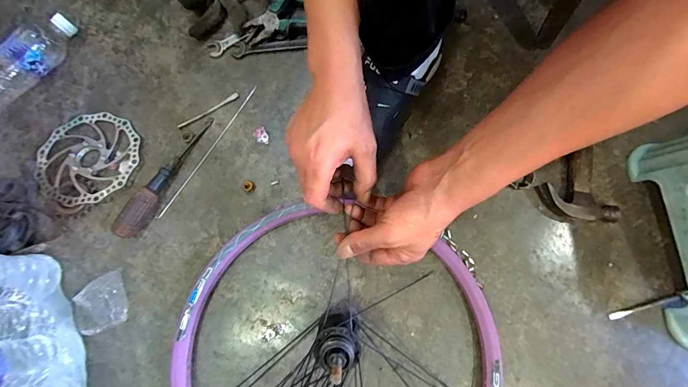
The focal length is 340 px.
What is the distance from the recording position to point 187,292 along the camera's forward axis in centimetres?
49.1

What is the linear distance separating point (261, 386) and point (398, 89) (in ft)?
1.414

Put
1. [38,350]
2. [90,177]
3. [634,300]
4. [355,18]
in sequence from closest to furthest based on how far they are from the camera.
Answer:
[355,18] → [38,350] → [634,300] → [90,177]

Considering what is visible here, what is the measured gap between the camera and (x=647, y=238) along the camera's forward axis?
18.83 inches

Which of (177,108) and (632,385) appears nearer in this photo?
(632,385)

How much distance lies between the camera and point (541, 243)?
485 mm

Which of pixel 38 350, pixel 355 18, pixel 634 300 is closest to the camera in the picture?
pixel 355 18

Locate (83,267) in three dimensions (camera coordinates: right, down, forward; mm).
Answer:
(-376, 107, 503)

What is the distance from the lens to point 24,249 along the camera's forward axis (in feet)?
1.592

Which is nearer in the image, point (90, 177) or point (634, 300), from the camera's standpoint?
point (634, 300)

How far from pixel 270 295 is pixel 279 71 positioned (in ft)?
1.159

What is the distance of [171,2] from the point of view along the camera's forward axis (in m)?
0.607

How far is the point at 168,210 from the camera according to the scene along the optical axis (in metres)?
0.518

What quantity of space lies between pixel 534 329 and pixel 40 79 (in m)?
0.840

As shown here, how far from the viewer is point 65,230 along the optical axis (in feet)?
1.678

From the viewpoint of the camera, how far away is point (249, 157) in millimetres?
534

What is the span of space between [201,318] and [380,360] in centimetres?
25.1

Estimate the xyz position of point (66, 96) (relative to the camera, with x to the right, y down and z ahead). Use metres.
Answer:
(-0.448, -0.157, 0.562)

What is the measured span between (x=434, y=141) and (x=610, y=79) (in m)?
0.293

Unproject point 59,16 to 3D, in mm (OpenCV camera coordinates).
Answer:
(-452, -281, 555)

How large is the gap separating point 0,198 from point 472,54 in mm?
753

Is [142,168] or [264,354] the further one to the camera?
[142,168]

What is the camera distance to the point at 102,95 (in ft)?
1.850
